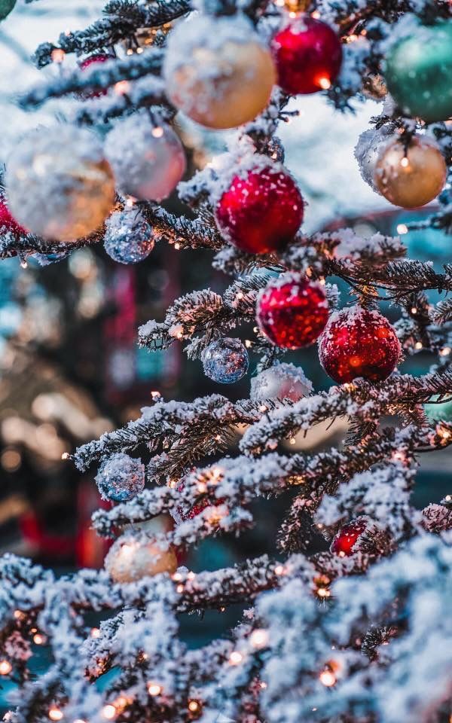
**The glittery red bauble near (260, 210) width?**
~7.5 centimeters

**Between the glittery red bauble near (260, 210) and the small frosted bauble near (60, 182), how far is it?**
~16.5 centimeters

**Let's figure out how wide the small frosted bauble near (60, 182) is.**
~9.1 centimeters

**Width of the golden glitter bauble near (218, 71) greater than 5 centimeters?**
Yes

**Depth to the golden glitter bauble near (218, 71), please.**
~73.8 centimeters

